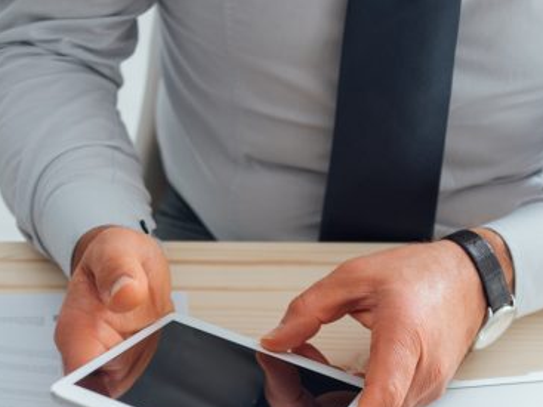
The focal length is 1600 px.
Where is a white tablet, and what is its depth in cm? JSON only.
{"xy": [219, 398], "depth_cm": 95.4}
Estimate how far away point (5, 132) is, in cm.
116.6
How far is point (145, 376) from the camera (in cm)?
95.5
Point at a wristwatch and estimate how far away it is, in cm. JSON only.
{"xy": [490, 286], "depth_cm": 106.8}
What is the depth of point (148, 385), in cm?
94.9
